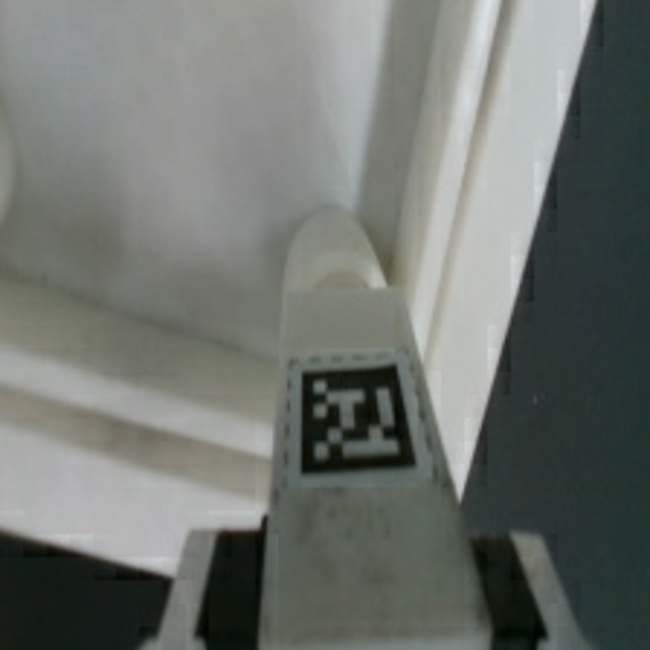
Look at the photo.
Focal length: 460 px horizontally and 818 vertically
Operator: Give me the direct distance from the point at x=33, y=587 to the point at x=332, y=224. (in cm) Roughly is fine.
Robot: ~14cm
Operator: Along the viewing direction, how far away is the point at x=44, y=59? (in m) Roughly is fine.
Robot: ~0.13m
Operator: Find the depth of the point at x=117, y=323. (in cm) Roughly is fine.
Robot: ~14cm
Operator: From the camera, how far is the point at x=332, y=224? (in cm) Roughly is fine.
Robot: ~14cm
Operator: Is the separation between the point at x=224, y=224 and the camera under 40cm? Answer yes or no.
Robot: yes
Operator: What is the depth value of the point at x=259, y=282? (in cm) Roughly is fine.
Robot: ~15cm
